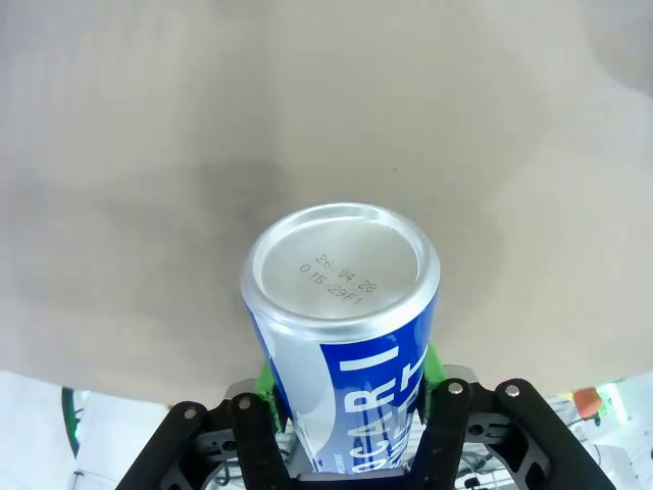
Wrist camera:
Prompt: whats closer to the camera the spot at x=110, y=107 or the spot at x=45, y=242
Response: The spot at x=110, y=107.

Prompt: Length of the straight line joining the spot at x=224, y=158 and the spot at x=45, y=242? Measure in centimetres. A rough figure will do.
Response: 11 centimetres.

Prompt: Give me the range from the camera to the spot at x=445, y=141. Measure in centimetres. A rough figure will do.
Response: 12 centimetres.

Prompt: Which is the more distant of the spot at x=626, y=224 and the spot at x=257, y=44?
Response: The spot at x=626, y=224.

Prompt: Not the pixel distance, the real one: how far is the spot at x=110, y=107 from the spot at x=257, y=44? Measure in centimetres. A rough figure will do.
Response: 6 centimetres.

